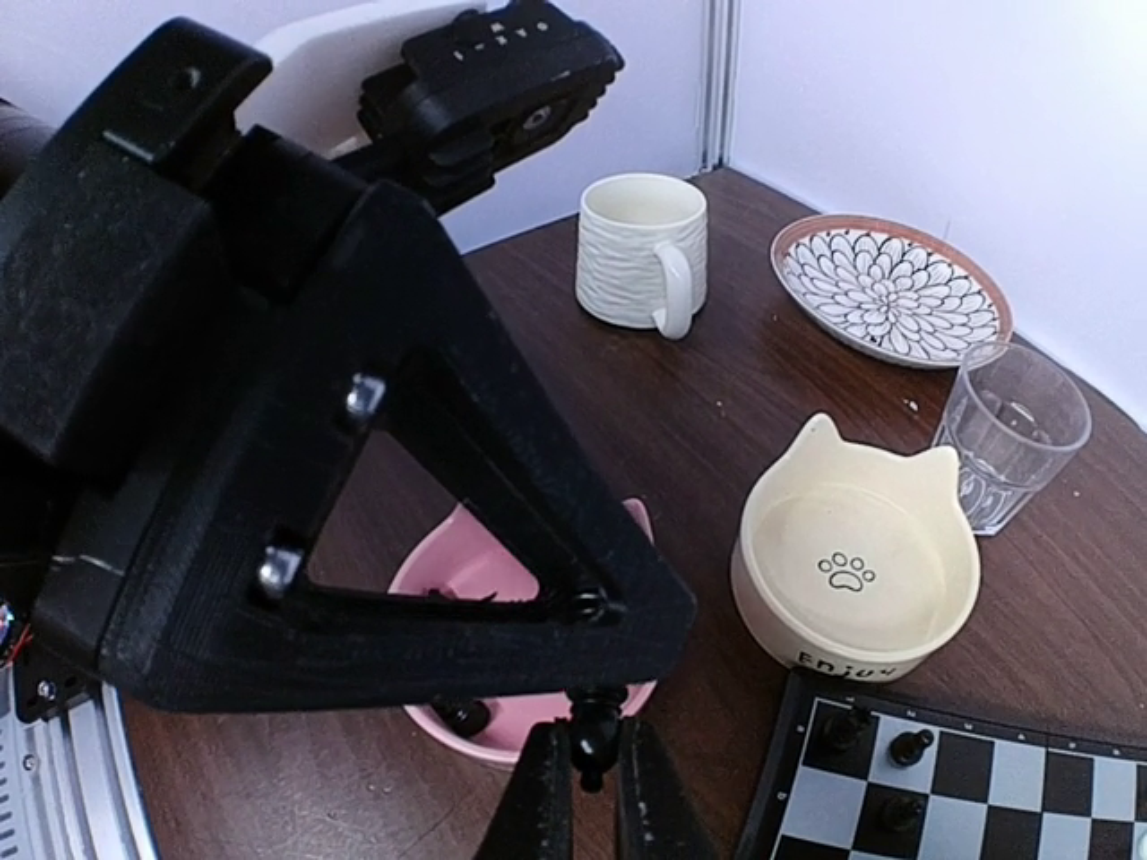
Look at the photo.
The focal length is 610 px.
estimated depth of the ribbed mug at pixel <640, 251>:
40 centimetres.
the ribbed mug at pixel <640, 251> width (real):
9 centimetres.
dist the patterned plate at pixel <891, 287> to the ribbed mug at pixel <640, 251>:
24 centimetres.
